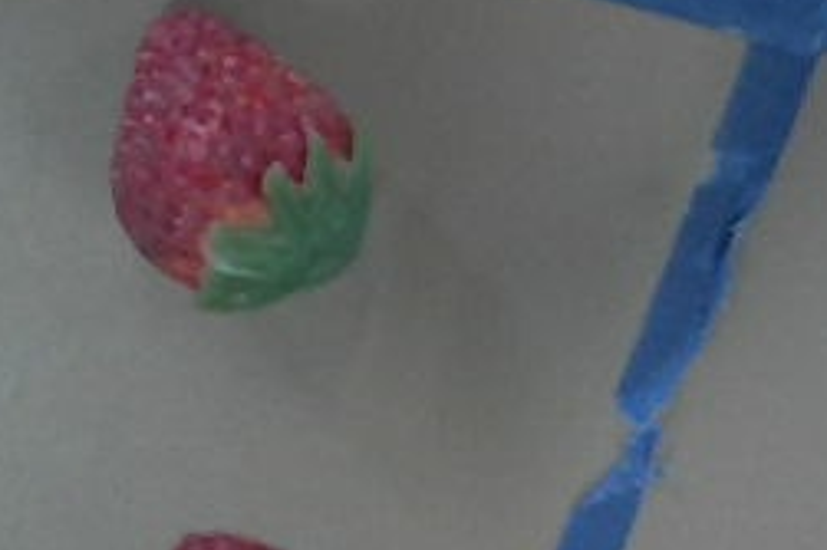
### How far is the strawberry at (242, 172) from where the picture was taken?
approx. 18.0 centimetres

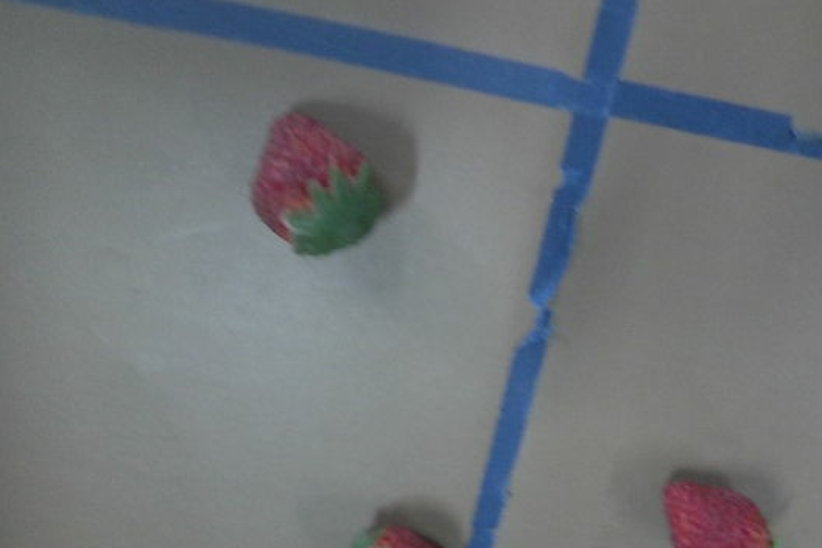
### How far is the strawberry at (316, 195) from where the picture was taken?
approx. 17.8 centimetres

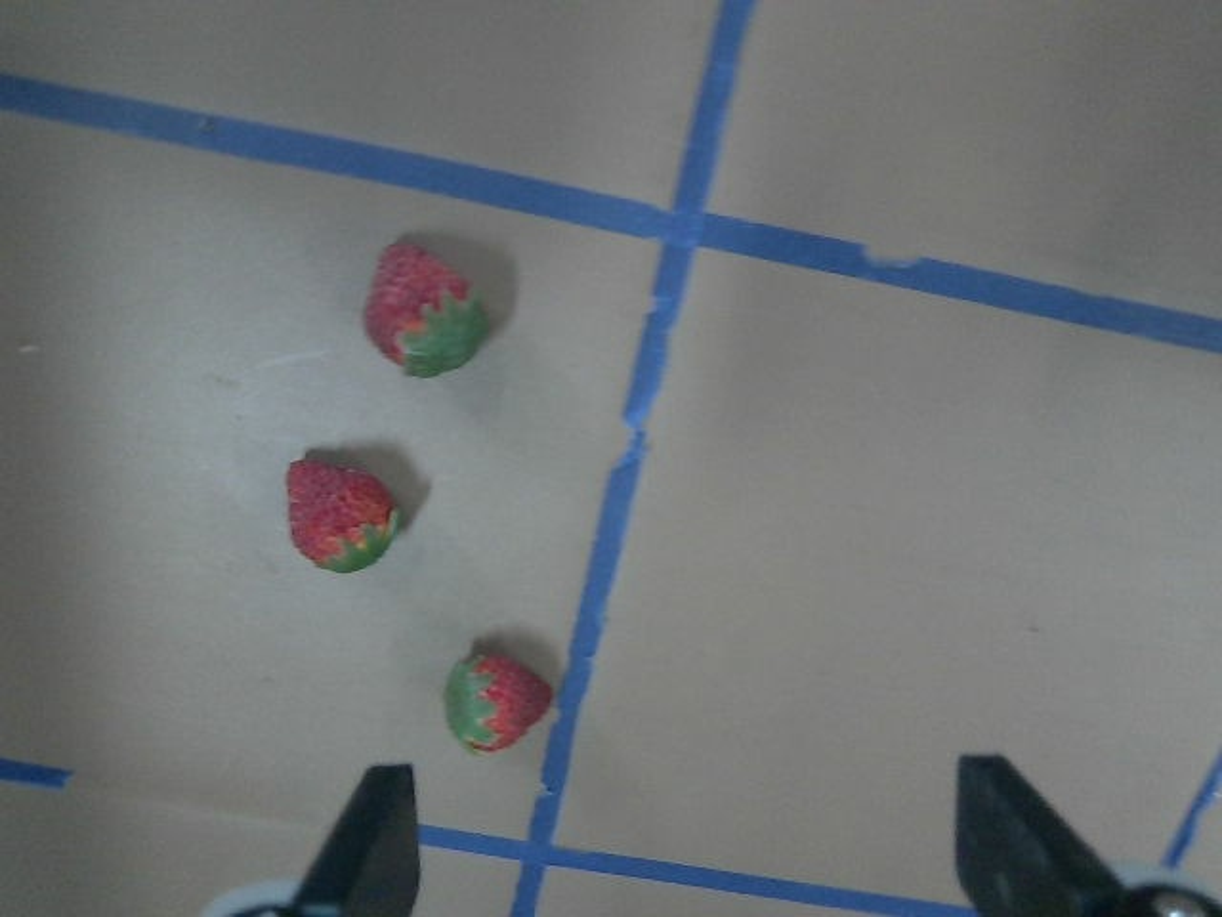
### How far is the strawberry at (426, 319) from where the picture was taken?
approx. 23.6 centimetres

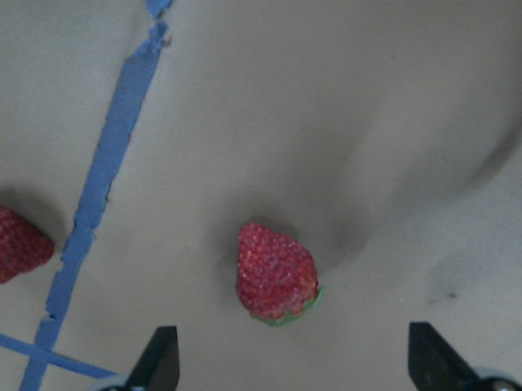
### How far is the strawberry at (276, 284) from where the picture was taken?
approx. 13.0 centimetres

